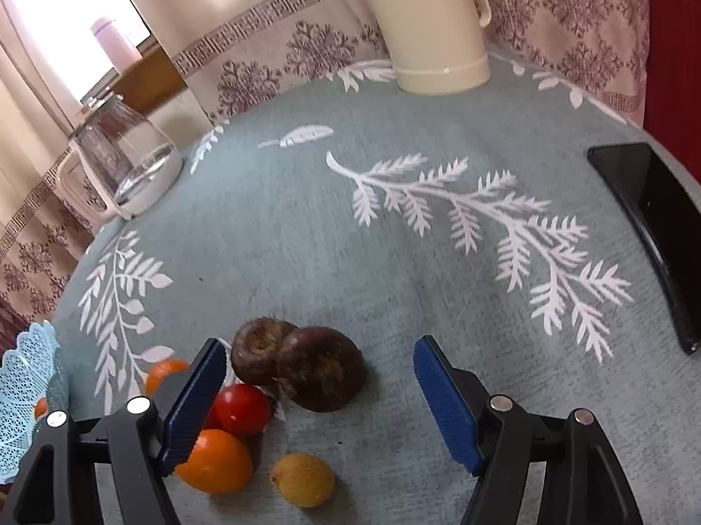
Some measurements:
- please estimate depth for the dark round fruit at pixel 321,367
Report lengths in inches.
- ~5.4 in
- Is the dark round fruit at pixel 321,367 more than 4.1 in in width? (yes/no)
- No
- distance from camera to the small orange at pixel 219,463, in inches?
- ~4.7 in
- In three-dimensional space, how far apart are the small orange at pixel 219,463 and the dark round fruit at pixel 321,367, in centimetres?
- ~7.0 cm
